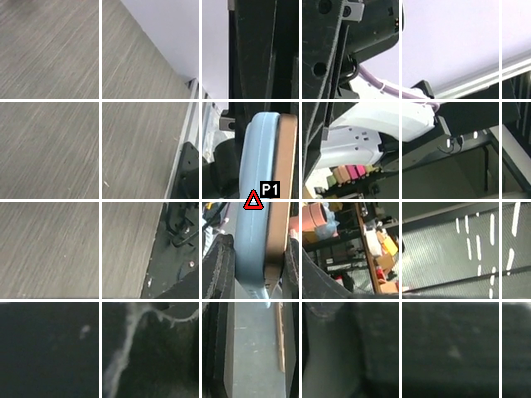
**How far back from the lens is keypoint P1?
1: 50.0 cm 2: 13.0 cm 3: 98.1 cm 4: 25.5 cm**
2

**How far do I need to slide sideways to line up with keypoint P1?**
Left: 0.2 cm

